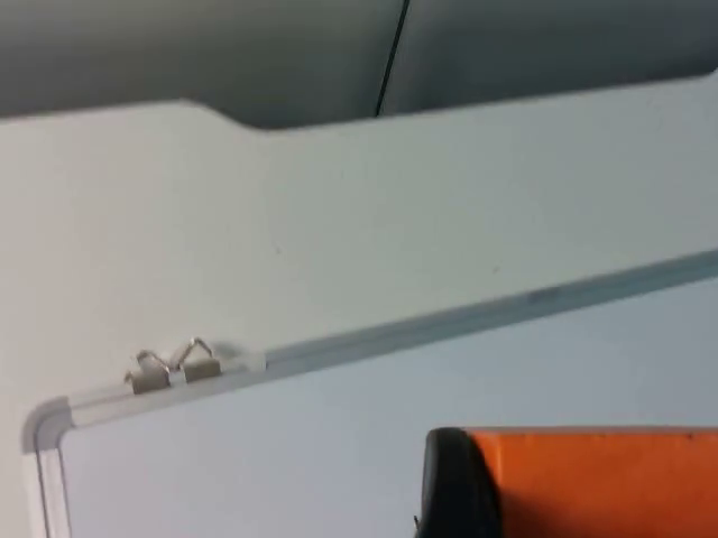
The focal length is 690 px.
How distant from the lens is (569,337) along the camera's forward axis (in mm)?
415

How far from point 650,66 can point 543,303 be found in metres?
0.296

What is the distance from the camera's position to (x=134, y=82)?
479 millimetres

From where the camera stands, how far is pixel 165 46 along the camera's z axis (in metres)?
0.456

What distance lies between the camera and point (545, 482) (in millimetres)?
108

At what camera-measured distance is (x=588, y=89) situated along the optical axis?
0.605 meters

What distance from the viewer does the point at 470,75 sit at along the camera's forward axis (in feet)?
1.806

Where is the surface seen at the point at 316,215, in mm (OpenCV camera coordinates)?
(-29, -41, 431)

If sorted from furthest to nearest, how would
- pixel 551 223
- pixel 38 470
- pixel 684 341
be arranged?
1. pixel 551 223
2. pixel 684 341
3. pixel 38 470

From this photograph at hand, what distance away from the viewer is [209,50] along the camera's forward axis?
1.533 feet

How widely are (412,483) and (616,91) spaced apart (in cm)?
32.4

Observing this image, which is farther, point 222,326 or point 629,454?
point 222,326

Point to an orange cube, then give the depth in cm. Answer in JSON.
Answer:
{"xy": [595, 481], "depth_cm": 10.9}

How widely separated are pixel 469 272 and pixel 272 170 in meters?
0.141

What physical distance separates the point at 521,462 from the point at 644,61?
56.6cm

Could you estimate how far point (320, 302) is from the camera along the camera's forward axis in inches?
16.11

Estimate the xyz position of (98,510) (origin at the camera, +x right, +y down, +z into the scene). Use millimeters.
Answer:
(-131, 114, 345)

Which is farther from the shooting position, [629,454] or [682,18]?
[682,18]
